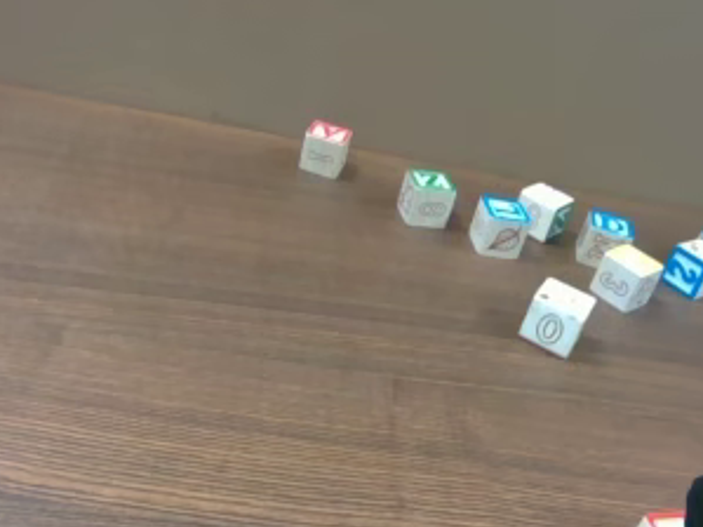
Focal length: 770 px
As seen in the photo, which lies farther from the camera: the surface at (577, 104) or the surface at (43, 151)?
surface at (577, 104)
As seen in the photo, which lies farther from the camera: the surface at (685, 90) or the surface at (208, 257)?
surface at (685, 90)
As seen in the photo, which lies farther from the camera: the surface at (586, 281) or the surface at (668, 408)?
surface at (586, 281)
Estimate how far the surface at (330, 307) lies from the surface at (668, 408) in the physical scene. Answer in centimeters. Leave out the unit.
19.4
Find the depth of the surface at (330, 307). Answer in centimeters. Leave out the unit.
43.3
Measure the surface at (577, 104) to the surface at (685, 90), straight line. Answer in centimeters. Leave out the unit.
8.7
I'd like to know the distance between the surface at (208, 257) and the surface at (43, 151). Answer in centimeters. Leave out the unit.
16.0
